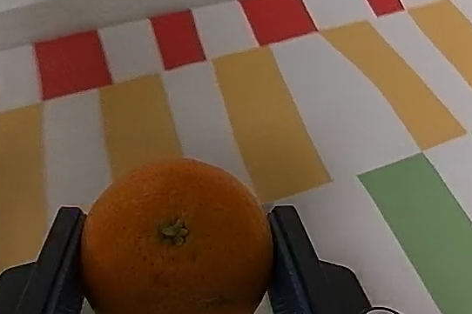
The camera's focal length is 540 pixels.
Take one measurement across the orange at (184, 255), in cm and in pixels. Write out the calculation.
True size ≈ 3.7 cm
Edges: (80, 255), (272, 255)
Size in the image = 272 - 80 = 192 px
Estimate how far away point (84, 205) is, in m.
0.251
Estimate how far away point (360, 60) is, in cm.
31.2
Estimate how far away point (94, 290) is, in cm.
9.9
